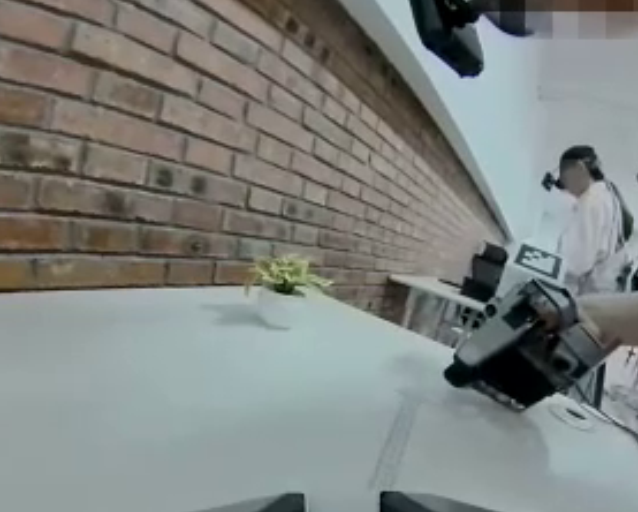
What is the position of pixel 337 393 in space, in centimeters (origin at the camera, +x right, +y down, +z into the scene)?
(1.5, 11.5, 27.6)

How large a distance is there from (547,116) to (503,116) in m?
2.088

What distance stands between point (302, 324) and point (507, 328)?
248 millimetres

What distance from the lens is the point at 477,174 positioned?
196.2 cm

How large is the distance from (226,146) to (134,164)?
0.203 meters

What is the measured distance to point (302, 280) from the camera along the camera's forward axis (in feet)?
1.292

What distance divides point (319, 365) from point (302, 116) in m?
0.714

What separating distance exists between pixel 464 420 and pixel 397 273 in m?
1.381

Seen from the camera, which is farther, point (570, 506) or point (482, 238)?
point (482, 238)

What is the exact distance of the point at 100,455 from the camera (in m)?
0.141

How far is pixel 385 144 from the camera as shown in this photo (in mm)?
1236

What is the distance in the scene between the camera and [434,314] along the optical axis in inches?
73.87

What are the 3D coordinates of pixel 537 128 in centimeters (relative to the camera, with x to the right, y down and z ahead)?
(226.4, -143.7, 328.0)

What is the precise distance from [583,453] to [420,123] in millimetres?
1399

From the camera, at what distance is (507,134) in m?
2.199

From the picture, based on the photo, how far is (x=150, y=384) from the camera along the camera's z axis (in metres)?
0.218

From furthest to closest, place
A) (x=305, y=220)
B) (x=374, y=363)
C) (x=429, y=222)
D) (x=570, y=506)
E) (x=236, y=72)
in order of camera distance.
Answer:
(x=429, y=222) > (x=305, y=220) > (x=236, y=72) > (x=374, y=363) > (x=570, y=506)

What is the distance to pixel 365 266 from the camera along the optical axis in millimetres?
1333

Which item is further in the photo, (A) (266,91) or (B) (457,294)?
(B) (457,294)

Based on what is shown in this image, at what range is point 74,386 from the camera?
18.8 cm

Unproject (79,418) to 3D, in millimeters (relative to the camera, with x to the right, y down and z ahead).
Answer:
(-139, 86, 162)

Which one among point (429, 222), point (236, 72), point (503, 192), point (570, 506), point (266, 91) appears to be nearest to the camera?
point (570, 506)

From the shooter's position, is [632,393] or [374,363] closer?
[374,363]
